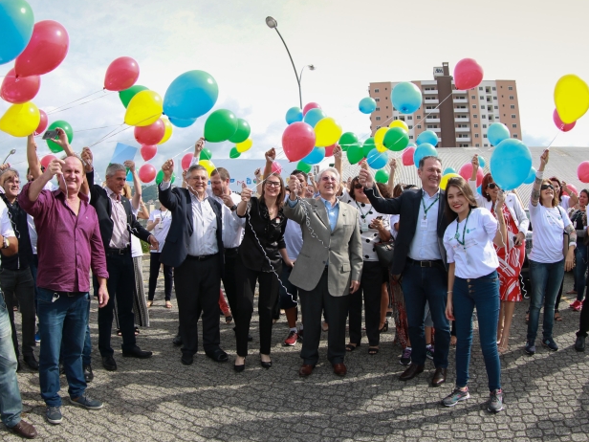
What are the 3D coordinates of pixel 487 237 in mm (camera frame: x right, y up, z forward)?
(1559, -135, 3784)

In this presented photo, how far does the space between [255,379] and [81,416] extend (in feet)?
4.95

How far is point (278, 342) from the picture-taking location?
5.74 meters

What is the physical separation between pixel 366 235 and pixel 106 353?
299cm

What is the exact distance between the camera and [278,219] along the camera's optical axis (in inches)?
195

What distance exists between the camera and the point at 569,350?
5.01 metres

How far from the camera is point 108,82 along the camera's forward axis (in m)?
5.45

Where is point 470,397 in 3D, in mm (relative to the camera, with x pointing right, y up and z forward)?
(1466, -1464, 3914)

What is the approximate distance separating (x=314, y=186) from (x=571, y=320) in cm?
402

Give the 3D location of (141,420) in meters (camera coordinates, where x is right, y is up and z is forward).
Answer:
(-1.17, -1.53, 3.69)

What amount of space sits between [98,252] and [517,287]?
14.0 feet

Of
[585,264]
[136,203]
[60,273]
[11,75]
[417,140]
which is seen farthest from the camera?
[417,140]

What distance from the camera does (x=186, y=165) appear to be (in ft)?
33.9

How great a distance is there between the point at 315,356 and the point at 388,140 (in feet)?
13.5

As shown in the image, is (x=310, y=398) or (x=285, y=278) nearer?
(x=310, y=398)

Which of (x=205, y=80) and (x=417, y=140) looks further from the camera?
(x=417, y=140)

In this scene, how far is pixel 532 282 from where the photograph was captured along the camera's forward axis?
512 cm

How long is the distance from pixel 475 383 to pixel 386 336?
169cm

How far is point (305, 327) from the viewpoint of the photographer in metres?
4.66

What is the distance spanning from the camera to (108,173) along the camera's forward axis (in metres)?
5.14

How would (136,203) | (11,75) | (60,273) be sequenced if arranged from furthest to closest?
(136,203) → (11,75) → (60,273)

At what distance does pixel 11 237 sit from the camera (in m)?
3.63
